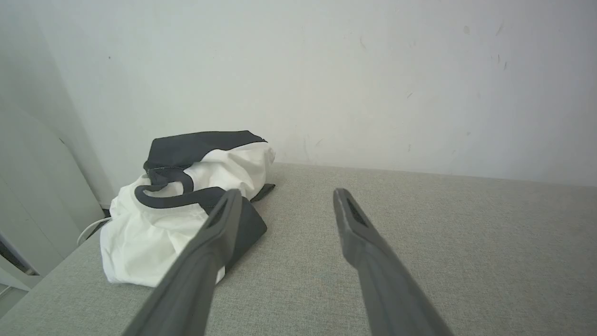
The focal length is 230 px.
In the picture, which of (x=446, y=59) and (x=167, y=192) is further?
(x=446, y=59)

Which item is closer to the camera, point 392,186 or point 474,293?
point 474,293

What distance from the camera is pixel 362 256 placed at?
7.3 cm

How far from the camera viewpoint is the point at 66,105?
0.697 metres

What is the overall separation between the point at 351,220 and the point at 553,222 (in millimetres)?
410

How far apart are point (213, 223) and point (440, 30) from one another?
1.875ft

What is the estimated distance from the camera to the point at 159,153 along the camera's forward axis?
0.292m

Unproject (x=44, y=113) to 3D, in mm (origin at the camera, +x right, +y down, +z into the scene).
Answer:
(-857, -183, 729)

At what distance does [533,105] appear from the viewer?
0.498 metres

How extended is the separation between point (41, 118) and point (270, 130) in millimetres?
812

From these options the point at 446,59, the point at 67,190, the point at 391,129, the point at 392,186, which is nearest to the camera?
the point at 392,186

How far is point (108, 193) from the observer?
2.886 ft

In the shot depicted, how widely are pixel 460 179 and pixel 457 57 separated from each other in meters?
0.257

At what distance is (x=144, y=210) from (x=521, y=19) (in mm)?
701

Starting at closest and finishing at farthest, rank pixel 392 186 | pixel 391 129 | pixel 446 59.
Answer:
pixel 392 186 → pixel 446 59 → pixel 391 129

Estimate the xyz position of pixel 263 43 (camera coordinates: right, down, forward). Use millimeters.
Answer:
(-81, -285, 524)

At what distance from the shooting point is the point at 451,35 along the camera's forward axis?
0.459 metres

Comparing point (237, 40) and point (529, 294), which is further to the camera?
point (237, 40)

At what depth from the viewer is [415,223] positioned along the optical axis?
31.2 centimetres

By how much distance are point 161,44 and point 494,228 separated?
0.753 meters

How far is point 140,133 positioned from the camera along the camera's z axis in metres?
0.707

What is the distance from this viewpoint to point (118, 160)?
0.780m

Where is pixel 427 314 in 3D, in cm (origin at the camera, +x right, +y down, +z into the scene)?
(2.9, 3.3, 5.2)
